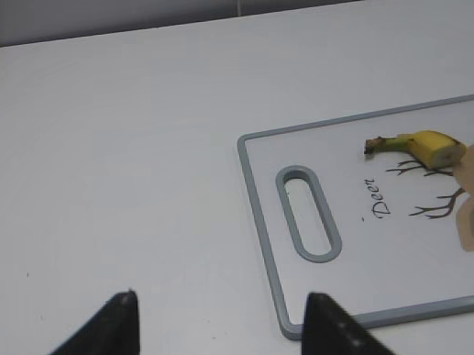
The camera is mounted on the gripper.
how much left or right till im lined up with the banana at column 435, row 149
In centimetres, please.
19.4 centimetres right

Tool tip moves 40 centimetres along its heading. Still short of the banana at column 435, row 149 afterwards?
No

